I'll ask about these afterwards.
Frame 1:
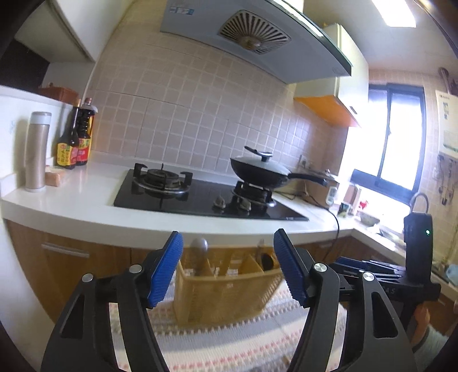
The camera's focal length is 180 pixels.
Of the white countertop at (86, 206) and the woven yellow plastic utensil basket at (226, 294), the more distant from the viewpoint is the white countertop.
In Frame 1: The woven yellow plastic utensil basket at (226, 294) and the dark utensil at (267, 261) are 0.115m apart.
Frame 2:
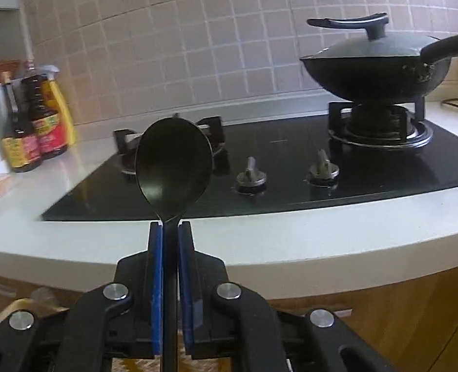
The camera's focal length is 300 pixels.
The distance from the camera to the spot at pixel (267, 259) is 0.275m.
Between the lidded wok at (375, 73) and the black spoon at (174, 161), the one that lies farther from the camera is the lidded wok.
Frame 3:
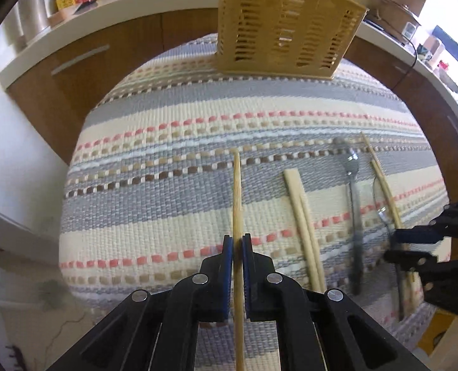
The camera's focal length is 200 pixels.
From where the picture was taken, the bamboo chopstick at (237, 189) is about 0.154m away.
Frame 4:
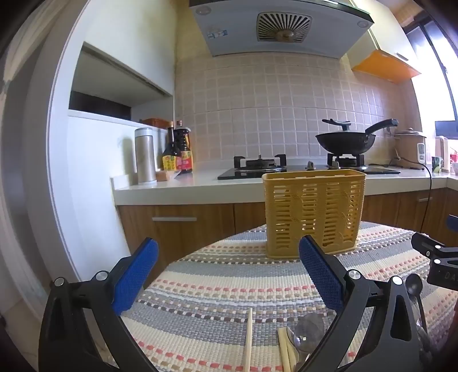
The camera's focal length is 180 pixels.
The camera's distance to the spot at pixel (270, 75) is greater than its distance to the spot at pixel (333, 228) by 0.641m.
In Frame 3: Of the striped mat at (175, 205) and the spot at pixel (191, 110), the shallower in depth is the striped mat at (175, 205).
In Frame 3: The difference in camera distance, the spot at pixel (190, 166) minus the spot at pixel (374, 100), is -0.083m.
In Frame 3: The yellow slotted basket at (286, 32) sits 0.170m from the camera.
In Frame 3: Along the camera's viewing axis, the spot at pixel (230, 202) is 0.156m out.
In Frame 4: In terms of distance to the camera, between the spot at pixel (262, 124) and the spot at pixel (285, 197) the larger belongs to the spot at pixel (262, 124).
